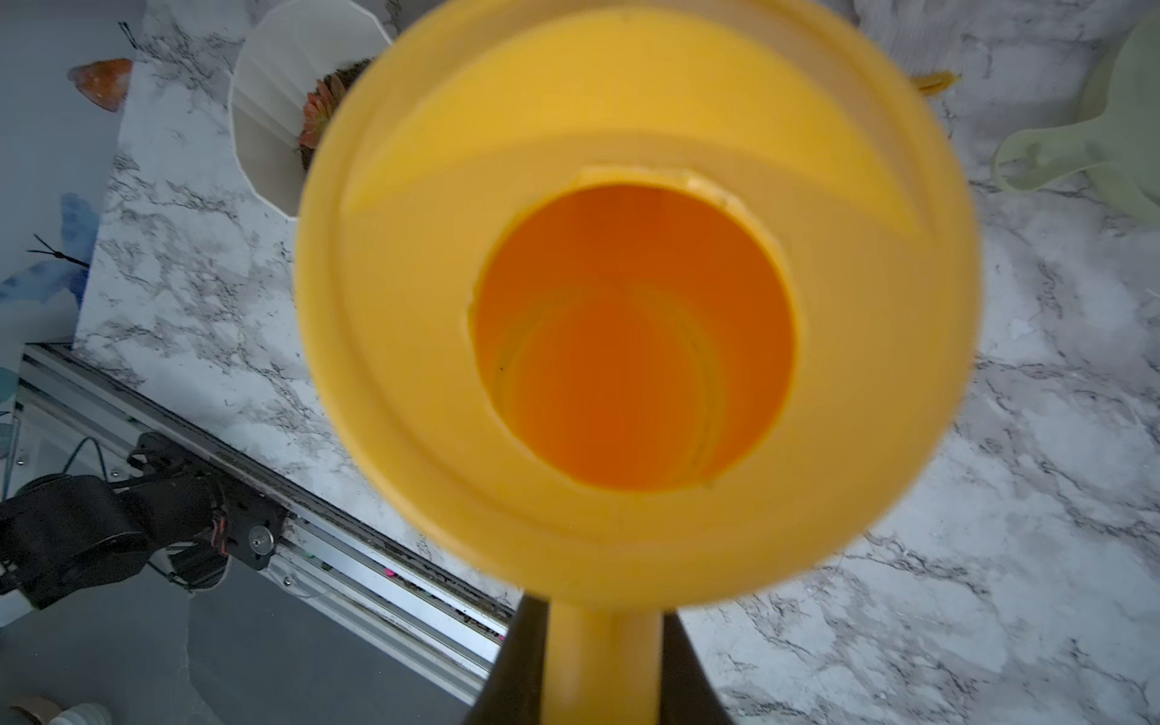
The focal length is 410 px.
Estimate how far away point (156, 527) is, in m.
0.382
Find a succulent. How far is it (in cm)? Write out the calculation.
Position in the image: (324, 101)
Edges: (299, 144), (337, 74)
Span in pixels = √((337 - 299)² + (144 - 74)²) = 80 px
Physical span ≈ 5.4 cm
Distance from the camera = focal length × physical span / span in pixels = 410 × 5.4 / 80 = 27.7 cm
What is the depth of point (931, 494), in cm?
32.0
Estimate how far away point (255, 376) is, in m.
0.435
